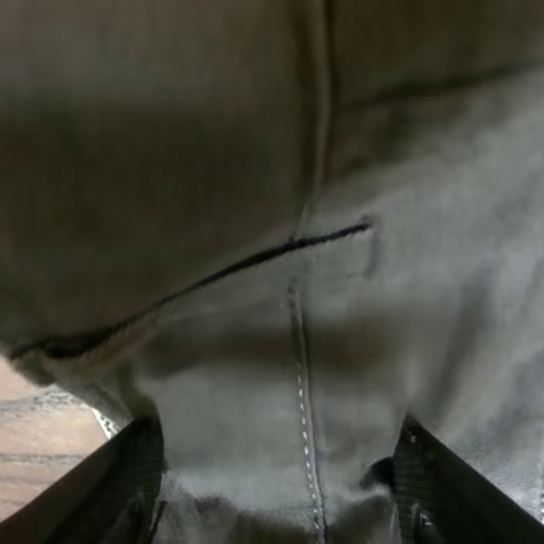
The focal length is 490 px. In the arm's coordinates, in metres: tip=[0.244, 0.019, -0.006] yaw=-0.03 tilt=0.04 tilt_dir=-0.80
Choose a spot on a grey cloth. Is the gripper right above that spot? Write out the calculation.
Grey cloth: at (472, 163)
Spot straight below the gripper: (276, 425)
Error right in the picture ≈ 0.029 m
Error up in the picture ≈ 0.055 m
Picture right, in the arm's axes = (cos(yaw), sin(yaw)) = (cos(-0.03), sin(-0.03)) = (1.000, -0.030)
Picture up, in the arm's axes = (-sin(yaw), cos(yaw)) = (0.030, 1.000)
Move = error right × picture right + error up × picture up = 0.029 × (1.000, -0.030) + 0.055 × (0.030, 1.000) = (0.031, 0.054) m
Target = tip + move = (0.244, 0.019) + (0.031, 0.054) = (0.275, 0.073) m
Distance to move = √(0.031² + 0.054²) = 0.062 m
Lined up (within 0.02 m)? 0.062 ≥ 0.02, so no
